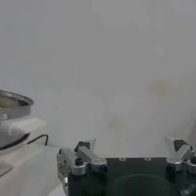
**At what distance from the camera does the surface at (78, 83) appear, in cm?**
The surface at (78, 83) sits 70.5 centimetres from the camera.

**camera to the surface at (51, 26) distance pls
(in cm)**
The z-distance from the camera to the surface at (51, 26) is 70.1 centimetres.

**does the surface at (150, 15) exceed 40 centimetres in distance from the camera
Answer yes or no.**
yes

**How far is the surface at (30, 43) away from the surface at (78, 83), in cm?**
In the real scene, the surface at (30, 43) and the surface at (78, 83) are separated by 23.5 centimetres, point to point.

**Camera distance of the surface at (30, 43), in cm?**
The surface at (30, 43) sits 71.4 centimetres from the camera.

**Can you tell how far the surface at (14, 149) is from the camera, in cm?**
The z-distance from the camera to the surface at (14, 149) is 34.4 centimetres.

